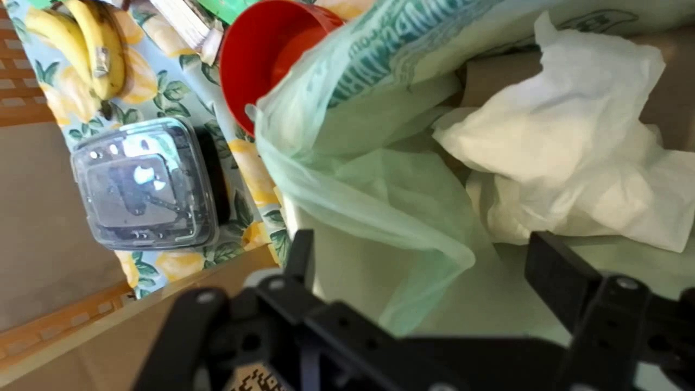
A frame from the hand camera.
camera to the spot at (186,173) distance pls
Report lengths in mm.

430

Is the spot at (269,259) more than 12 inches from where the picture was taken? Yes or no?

yes

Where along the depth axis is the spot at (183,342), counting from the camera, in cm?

9.0

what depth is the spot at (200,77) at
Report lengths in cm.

43.6

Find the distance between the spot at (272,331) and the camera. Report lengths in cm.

11.5

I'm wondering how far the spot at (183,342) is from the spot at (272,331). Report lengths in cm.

3.0

